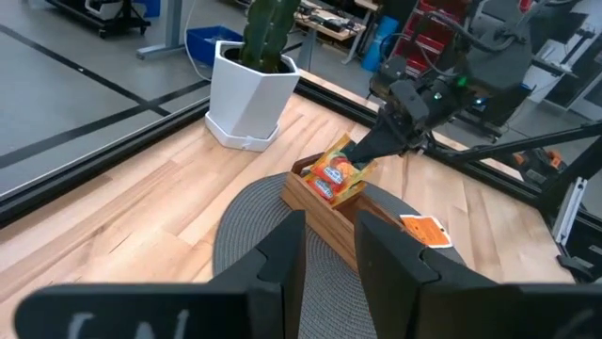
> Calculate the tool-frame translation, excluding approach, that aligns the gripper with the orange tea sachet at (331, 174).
2.7 centimetres right / 9.0 centimetres down
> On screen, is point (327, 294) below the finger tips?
yes
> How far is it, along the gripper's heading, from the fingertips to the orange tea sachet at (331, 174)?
29.4 centimetres
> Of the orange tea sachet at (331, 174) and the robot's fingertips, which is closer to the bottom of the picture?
the robot's fingertips
